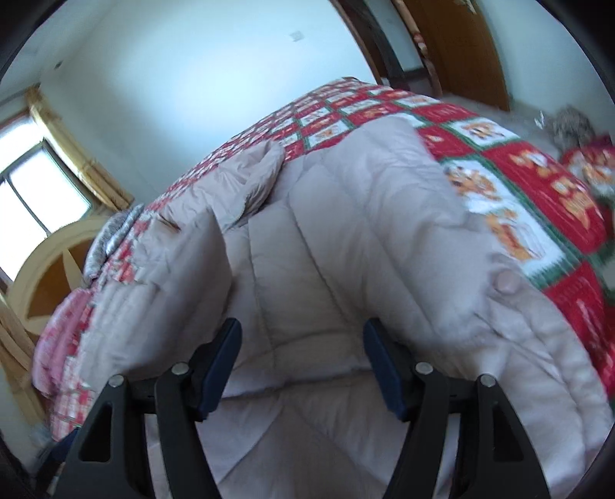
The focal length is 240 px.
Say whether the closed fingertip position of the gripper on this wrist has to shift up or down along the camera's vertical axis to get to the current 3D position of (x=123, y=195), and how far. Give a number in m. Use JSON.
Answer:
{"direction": "up", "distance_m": 0.525}

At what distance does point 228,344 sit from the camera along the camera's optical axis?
0.302ft

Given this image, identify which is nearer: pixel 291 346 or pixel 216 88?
pixel 291 346

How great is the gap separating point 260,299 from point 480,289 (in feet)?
0.432

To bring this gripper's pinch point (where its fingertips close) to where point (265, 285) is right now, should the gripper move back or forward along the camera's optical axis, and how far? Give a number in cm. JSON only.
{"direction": "forward", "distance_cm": 3.6}

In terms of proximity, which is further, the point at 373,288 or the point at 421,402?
the point at 373,288

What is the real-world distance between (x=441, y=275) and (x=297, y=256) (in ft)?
0.337

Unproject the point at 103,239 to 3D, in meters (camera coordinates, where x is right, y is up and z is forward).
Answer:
(-1.165, 0.115, 1.019)

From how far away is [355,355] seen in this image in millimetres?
109

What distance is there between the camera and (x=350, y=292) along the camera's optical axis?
5.20 inches

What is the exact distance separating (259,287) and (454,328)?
12.6cm

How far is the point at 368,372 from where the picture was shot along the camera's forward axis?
0.340ft

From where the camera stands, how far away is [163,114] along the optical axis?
137.5 cm

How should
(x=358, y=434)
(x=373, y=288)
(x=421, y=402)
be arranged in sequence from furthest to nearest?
1. (x=373, y=288)
2. (x=358, y=434)
3. (x=421, y=402)

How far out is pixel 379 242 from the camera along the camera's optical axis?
0.130 m

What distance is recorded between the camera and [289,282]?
0.159m

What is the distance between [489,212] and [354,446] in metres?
0.181

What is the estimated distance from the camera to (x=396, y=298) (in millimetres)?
109

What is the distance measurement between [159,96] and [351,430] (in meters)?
2.126

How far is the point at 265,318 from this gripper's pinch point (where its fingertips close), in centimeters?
3.0

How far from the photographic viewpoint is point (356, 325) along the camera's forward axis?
0.122 m

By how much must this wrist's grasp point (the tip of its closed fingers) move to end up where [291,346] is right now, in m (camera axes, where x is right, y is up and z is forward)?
(-0.007, -0.014, 0.001)

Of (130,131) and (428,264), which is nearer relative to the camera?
(428,264)

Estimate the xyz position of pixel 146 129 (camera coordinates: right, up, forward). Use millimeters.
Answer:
(-1277, 1070, 1413)

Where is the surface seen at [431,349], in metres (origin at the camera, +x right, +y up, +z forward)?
(0.059, -0.041, 0.090)

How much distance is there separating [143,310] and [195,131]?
193.9 cm

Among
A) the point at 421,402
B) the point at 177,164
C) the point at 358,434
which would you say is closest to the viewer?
the point at 421,402
